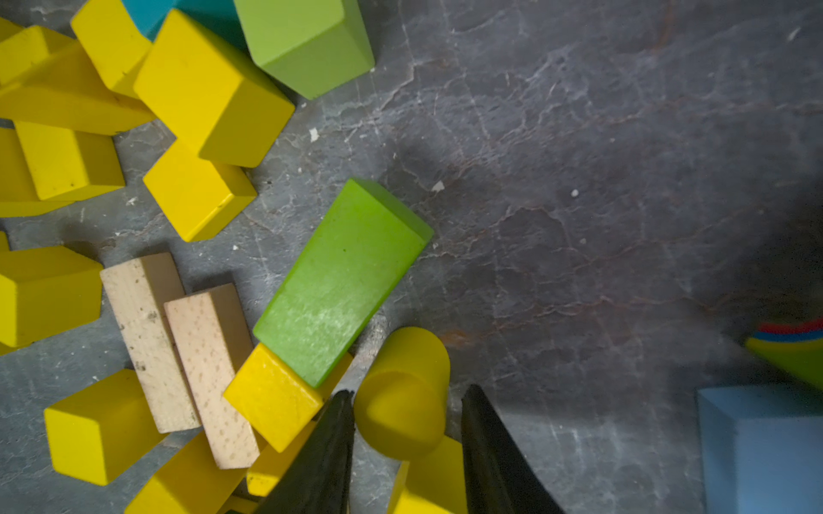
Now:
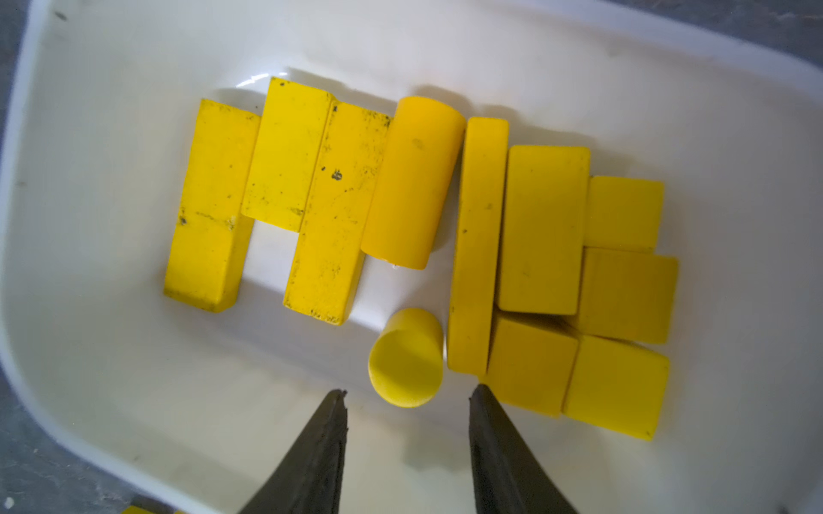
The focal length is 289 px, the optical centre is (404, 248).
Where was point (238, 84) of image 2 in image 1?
out of view
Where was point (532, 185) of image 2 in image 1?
out of view
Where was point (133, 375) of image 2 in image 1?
out of view
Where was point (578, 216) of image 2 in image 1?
out of view
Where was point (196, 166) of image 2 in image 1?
out of view
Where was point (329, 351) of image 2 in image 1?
out of view
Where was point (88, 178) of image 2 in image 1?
out of view
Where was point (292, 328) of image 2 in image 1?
out of view
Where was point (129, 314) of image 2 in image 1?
out of view
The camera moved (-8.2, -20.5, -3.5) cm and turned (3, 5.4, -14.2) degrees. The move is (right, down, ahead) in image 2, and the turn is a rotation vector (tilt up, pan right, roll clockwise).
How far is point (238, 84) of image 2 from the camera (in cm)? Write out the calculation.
Same point in image 1: out of view, so can't triangulate
Estimated depth ≈ 13.5 cm
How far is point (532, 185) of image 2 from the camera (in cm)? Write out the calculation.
Same point in image 1: out of view, so can't triangulate
Estimated depth ≈ 10.6 cm
